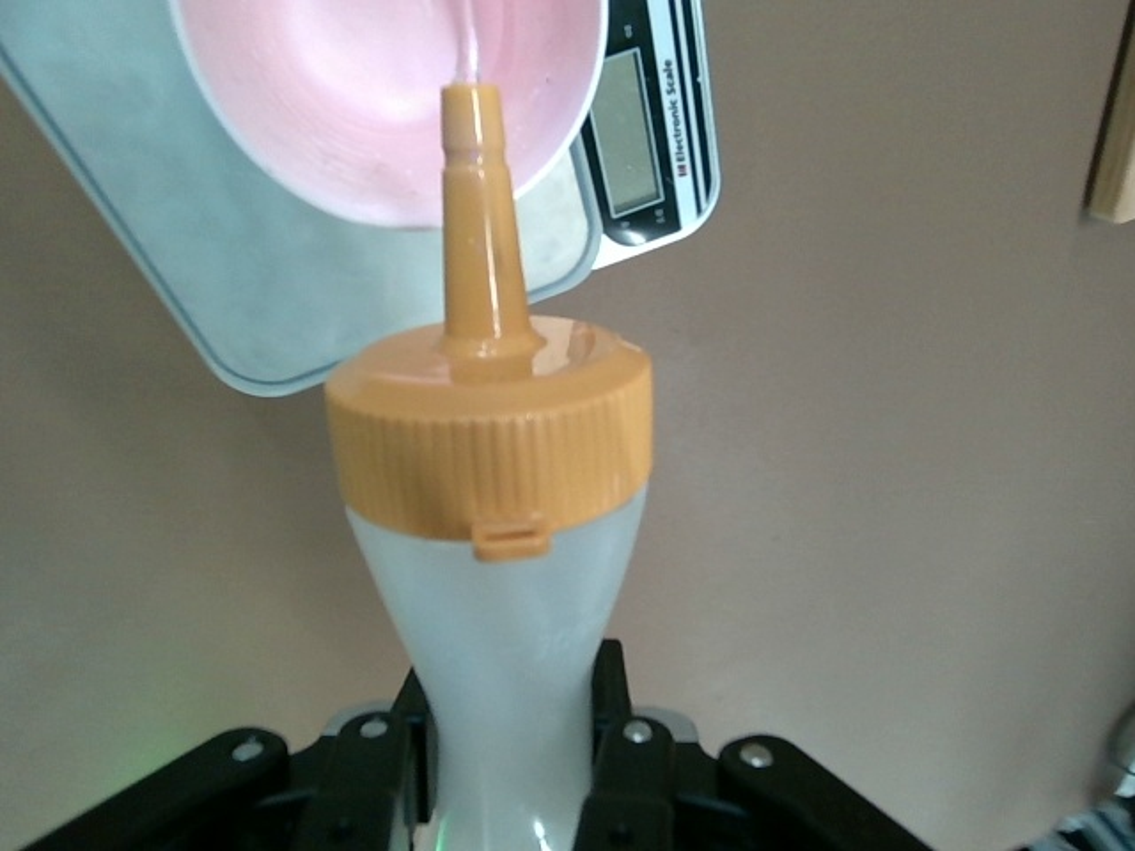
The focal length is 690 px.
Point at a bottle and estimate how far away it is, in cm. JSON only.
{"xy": [490, 429], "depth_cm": 8.8}
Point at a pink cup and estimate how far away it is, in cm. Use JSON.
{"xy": [325, 87], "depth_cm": 18.7}
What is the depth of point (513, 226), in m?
0.106
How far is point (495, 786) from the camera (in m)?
0.117
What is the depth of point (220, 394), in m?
0.281
